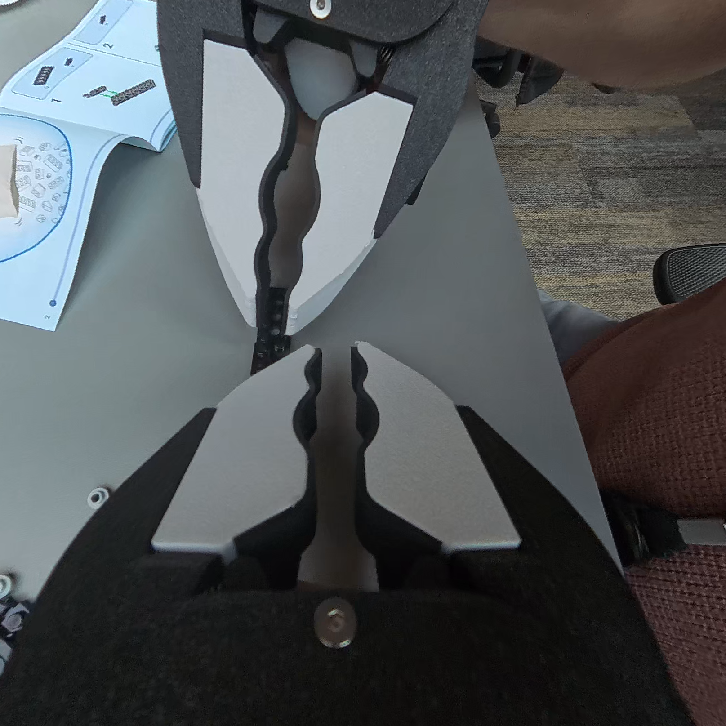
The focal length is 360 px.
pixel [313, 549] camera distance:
14.1 centimeters
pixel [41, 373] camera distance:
15.4 centimeters
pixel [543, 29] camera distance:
20.5 centimeters
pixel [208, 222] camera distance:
13.0 centimeters
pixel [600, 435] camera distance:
19.4 centimeters
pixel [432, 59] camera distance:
11.1 centimeters
